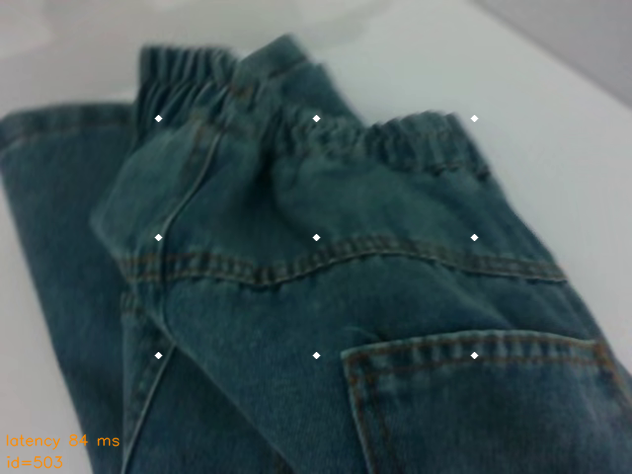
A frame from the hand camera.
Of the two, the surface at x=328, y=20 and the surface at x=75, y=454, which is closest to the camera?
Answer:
the surface at x=75, y=454
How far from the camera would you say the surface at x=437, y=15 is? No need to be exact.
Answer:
about 37 cm
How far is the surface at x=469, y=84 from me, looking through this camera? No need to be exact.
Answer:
about 34 cm
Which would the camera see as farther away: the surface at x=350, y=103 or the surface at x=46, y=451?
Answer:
the surface at x=350, y=103
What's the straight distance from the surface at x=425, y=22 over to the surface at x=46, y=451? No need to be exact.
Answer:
about 30 cm
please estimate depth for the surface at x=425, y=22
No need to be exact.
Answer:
about 36 cm
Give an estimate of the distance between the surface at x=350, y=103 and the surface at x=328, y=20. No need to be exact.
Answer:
about 7 cm
